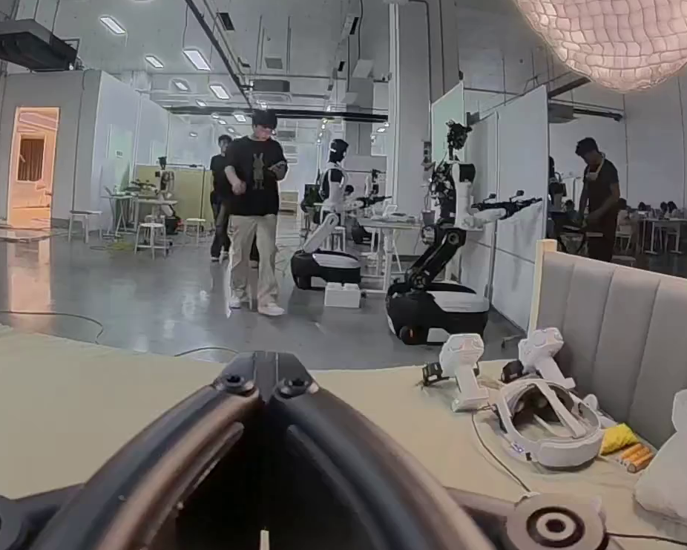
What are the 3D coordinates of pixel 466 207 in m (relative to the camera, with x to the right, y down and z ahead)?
(0.823, -0.418, 2.730)

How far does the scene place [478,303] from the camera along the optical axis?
289.3cm

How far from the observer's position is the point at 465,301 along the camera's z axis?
287.4cm

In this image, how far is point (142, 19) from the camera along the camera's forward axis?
609.4cm

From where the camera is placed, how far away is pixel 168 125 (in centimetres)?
705.1

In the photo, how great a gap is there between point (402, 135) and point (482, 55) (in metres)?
2.733

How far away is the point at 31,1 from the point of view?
486.9 cm

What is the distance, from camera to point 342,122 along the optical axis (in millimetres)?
7699

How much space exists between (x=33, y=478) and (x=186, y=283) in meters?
3.803

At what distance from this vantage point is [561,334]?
3.682 feet

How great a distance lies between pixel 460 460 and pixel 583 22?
1.332 metres

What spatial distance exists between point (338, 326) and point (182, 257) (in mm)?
3306

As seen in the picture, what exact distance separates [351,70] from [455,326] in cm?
628.4

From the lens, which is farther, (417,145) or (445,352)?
(417,145)

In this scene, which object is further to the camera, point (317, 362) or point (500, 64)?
point (500, 64)

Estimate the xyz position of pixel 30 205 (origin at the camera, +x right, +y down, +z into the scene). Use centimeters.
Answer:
(-566.0, -98.9, 616.7)

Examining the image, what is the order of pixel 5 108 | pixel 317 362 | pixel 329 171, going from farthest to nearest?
pixel 5 108
pixel 329 171
pixel 317 362

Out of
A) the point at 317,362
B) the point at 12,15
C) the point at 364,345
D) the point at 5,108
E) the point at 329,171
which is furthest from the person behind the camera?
the point at 5,108

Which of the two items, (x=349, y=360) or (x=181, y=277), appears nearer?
(x=349, y=360)

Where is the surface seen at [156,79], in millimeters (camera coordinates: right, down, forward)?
(-3591, -3716, 6939)

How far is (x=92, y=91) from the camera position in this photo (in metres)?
5.876

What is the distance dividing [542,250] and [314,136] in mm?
6966

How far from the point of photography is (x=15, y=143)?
5.835m
